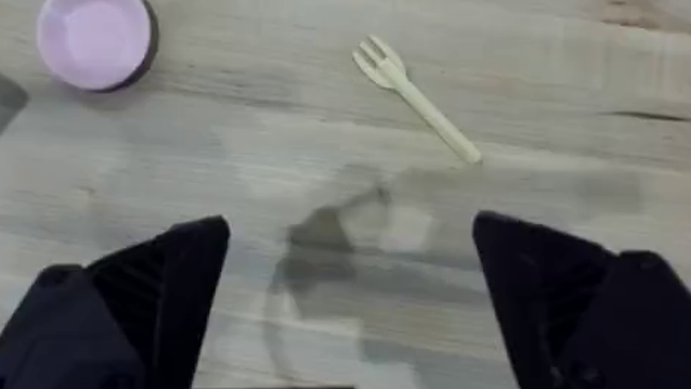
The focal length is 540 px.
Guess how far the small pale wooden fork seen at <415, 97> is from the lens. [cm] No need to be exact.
Approximately 36 centimetres.
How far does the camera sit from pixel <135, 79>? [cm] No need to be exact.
Pixel <135, 79> sits about 38 centimetres away.
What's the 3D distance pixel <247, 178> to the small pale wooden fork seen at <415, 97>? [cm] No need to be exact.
13 centimetres
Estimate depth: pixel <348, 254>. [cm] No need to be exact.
37 centimetres from the camera.
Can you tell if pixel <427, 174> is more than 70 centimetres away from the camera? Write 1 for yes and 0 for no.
0
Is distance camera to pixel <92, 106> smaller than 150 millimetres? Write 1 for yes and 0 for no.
0
